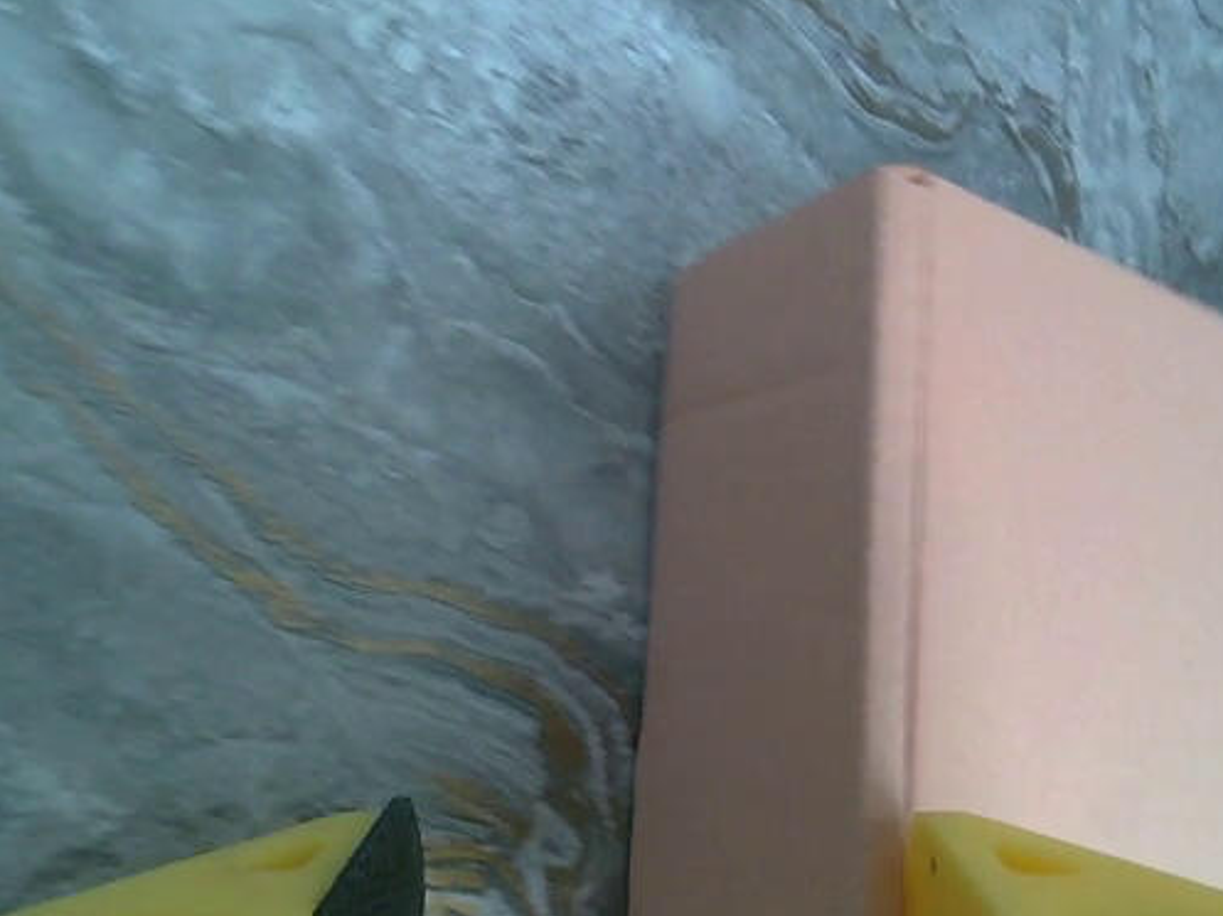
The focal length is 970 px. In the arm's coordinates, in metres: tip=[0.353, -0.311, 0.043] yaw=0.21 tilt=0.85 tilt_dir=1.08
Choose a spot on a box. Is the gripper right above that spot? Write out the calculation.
Box: at (1022, 651)
Going straight down, the gripper lands at: (519, 829)
Error right in the picture: about 0.040 m
Error up in the picture: about 0.021 m
Picture right, in the arm's axes = (cos(yaw), sin(yaw)) = (cos(0.21), sin(0.21)) = (0.978, 0.208)
Picture up, in the arm's axes = (-sin(yaw), cos(yaw)) = (-0.208, 0.978)
Move = error right * picture right + error up * picture up = 0.040 * (0.978, 0.208) + 0.021 * (-0.208, 0.978) = (0.035, 0.029) m
Goal = tip + move = (0.353, -0.311) + (0.035, 0.029) = (0.388, -0.282) m
Distance to move = sqrt(0.035^2 + 0.029^2) = 0.045 m
Lined up (within 0.02 m)? 0.045 >= 0.02, so no
